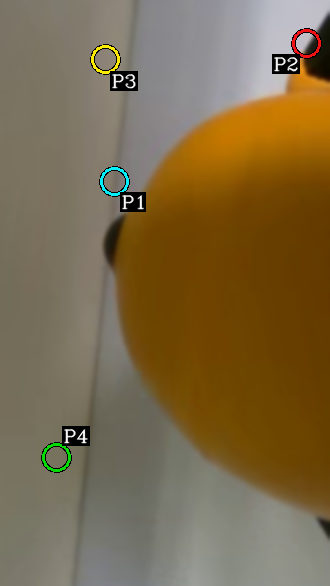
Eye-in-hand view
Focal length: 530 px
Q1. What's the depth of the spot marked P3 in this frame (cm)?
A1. 22.3

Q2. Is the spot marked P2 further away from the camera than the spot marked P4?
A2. no

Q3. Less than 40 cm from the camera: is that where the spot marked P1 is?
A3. yes

